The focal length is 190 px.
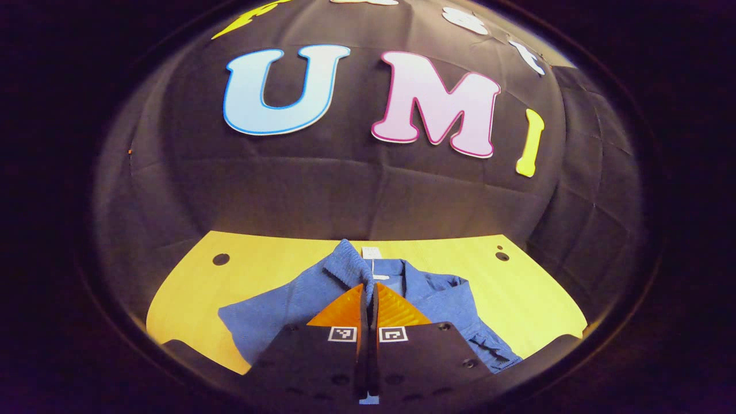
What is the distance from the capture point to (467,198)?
0.49 meters

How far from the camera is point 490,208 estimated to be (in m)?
0.53

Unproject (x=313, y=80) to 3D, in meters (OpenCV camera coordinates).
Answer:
(-0.118, -0.323, 0.292)

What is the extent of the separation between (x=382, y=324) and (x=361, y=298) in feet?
0.12

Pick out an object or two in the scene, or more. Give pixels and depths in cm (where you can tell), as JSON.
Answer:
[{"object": "desk", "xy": [535, 287]}, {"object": "blue garment", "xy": [276, 313]}, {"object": "small neck label", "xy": [371, 253], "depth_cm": 48.5}]

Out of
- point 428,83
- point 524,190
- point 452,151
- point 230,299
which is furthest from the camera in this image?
point 524,190

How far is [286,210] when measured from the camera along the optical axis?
0.46 metres

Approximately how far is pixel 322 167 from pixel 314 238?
0.24 metres

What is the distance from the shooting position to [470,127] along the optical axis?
1.230 feet

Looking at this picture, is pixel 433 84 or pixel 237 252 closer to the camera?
pixel 433 84

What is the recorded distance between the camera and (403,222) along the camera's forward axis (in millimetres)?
513

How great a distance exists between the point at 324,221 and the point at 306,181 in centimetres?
13.6

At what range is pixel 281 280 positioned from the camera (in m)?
0.36

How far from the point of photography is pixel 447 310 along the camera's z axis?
0.910 ft

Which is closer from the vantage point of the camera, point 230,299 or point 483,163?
point 230,299

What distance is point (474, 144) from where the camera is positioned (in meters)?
0.40

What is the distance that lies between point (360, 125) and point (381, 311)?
1.289 ft

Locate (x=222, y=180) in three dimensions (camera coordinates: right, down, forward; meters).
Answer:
(-0.394, -0.092, 0.380)
